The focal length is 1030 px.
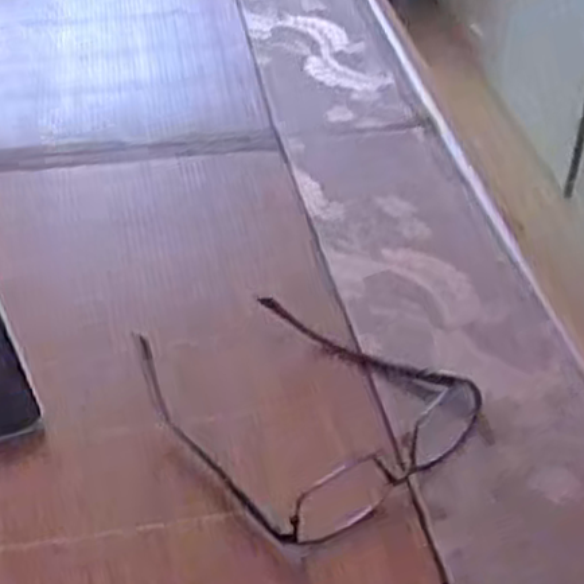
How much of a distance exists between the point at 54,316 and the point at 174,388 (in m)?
0.095

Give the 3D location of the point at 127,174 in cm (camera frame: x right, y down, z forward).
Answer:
(-11.1, -7.9, 68.8)

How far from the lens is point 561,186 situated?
1.525 meters

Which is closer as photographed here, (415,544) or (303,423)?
(415,544)

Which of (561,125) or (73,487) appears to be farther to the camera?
(561,125)

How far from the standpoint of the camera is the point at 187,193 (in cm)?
67.7

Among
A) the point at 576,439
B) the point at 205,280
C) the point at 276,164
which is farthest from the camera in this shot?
the point at 276,164

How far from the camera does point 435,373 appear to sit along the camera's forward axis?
0.552 meters

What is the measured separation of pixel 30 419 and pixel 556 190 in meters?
1.154

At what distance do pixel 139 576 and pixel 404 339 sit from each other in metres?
0.205

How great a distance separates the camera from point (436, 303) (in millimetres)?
603

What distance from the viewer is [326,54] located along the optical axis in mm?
851

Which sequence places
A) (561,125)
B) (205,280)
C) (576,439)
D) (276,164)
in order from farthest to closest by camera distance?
1. (561,125)
2. (276,164)
3. (205,280)
4. (576,439)

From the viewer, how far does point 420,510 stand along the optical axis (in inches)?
19.04

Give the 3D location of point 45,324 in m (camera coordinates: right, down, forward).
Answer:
(-0.139, 0.018, 0.576)

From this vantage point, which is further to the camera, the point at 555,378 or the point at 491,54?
the point at 491,54

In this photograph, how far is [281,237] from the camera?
65.7cm

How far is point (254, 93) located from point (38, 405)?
35.4 cm

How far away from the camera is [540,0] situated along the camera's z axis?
157.8cm

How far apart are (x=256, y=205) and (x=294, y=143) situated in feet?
0.272

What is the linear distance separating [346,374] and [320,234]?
0.451ft

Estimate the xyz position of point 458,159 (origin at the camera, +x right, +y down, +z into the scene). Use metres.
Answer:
(0.118, -0.094, 0.731)

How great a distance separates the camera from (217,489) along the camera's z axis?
484 millimetres
